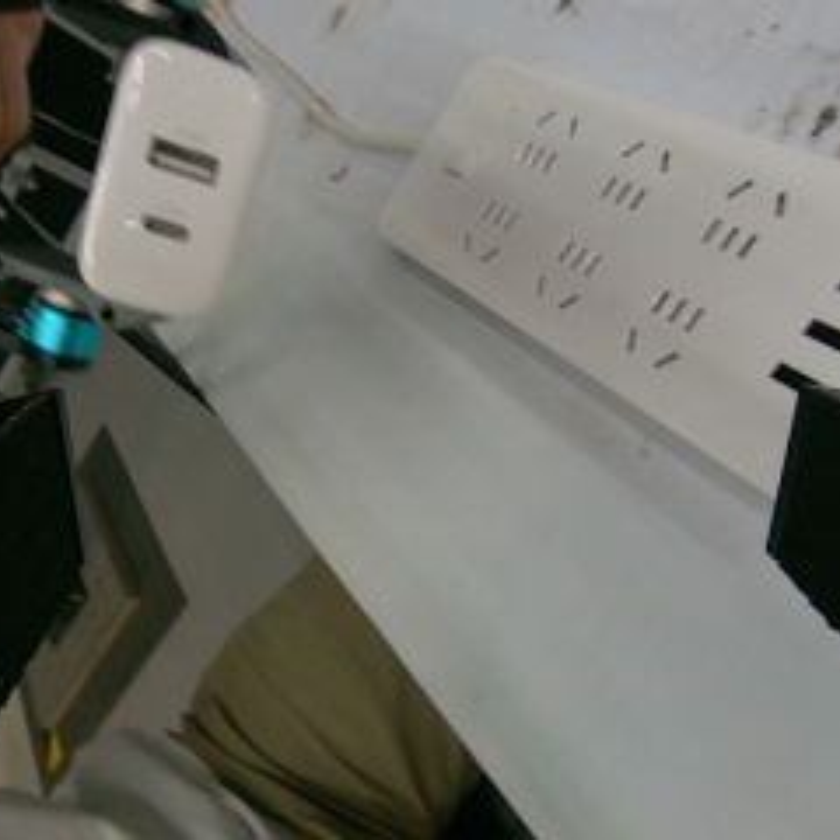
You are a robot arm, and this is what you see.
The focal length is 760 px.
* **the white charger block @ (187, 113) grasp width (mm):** 25
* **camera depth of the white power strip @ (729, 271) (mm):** 221
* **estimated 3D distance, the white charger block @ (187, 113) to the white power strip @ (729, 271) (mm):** 167
